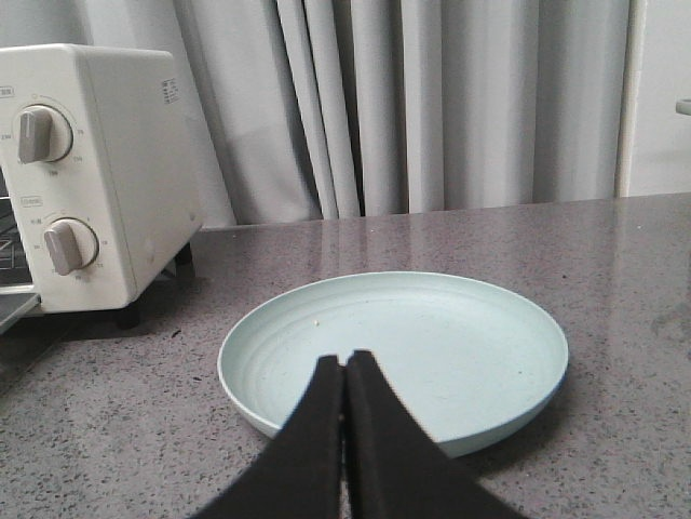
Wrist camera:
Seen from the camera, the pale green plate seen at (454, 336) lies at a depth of 13.8 in.
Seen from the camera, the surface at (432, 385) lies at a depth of 11.9 in.
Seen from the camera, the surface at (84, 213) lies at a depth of 14.1 in.
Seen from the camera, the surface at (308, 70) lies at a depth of 25.2 in.
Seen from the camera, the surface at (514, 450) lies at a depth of 10.0 in.
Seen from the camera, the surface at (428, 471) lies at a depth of 2.8 in.
